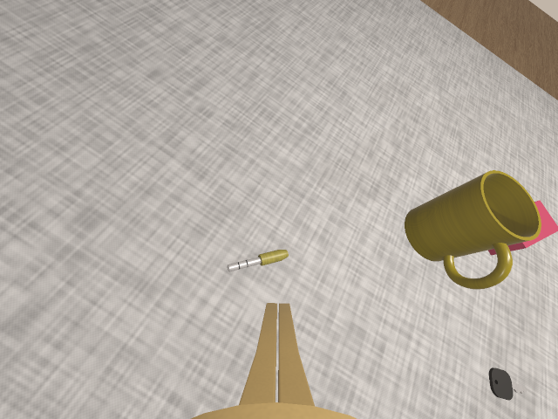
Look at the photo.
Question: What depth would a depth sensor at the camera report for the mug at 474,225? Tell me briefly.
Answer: It's roughly 230 millimeters from the lens.

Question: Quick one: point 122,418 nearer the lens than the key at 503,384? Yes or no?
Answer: yes

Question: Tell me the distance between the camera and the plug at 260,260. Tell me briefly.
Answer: 229 millimeters, roughly.

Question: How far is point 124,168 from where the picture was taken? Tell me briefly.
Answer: Close to 233 millimeters.

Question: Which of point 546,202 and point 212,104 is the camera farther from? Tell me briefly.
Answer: point 546,202

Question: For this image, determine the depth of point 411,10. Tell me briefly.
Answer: About 531 millimeters from the camera.

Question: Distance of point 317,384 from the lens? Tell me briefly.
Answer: It's roughly 213 millimeters from the lens.

